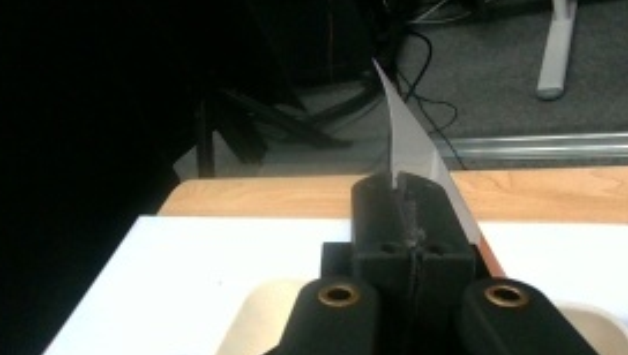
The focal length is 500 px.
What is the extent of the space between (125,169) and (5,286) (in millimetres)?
381

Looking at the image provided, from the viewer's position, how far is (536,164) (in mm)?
1234

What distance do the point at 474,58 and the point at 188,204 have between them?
4.359ft

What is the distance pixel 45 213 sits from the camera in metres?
1.08

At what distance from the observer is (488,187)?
0.46 meters

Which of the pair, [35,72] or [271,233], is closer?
[271,233]

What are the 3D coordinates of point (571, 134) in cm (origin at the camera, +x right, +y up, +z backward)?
(66.3, 11.0, -125.4)

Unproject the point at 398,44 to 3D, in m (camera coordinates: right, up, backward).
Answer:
(0.325, 0.506, -1.918)

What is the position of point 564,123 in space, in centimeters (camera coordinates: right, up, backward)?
(67.3, 14.6, -131.0)

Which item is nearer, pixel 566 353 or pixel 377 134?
pixel 566 353

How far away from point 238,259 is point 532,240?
27.9cm

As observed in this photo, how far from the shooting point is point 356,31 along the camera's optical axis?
5.680 ft

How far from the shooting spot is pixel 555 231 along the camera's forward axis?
37.7 cm

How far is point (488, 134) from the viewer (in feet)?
4.62

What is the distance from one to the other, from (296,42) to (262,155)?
420mm

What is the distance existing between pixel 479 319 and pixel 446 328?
0.01 metres

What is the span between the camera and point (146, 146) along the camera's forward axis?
52.24 inches

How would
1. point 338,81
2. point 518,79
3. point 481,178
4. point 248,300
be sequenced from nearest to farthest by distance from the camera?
point 248,300, point 481,178, point 518,79, point 338,81

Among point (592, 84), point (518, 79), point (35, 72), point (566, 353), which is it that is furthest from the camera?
point (518, 79)

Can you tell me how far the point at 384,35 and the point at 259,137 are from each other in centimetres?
59.6

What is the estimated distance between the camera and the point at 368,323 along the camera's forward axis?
65 mm

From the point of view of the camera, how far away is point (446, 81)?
1.66 metres
